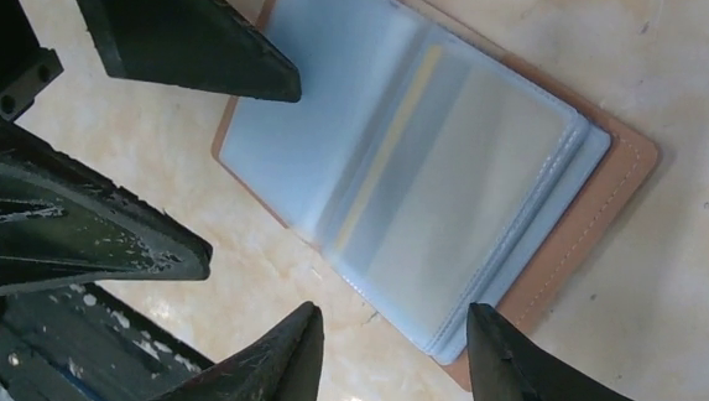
Query: What's the distance from my viewpoint to the spot at (166, 284)? Roughly is fine.
Result: 29 centimetres
Query: is the spot at (330, 347) behind the spot at (61, 218) depth-wise
Result: Yes
Query: Tell me the distance from the camera to the spot at (610, 313). Roughly is fine.
Result: 16 centimetres
Query: How far does the camera sit from the spot at (22, 69)? Roughly is fine.
Result: 20 centimetres
Query: From where this photo was taken, how far away is the spot at (66, 168)? Roughly is fine.
Result: 13 centimetres
